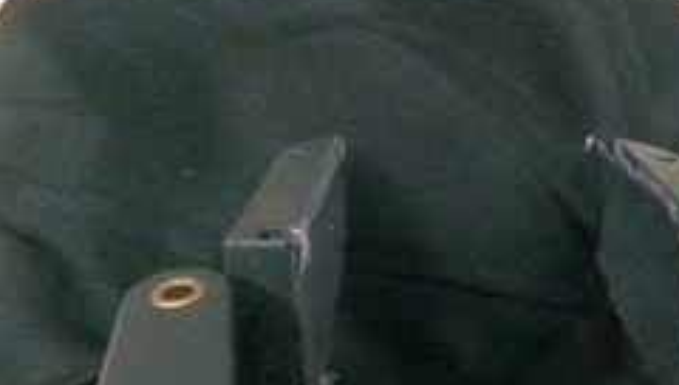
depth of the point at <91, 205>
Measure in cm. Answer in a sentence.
The depth is 13.6 centimeters.
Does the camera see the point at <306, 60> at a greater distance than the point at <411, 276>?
yes
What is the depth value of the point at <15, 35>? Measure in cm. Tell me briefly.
Somewhere near 15.0 centimeters.
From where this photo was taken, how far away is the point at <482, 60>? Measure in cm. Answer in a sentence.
The point at <482, 60> sits about 13.1 centimeters away.
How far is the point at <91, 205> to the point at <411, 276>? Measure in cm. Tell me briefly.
~7.0 centimeters
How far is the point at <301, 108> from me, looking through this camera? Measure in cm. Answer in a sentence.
That's 13.2 centimeters.
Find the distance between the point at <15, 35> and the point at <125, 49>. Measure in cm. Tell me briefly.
Estimated: 2.6 centimeters.
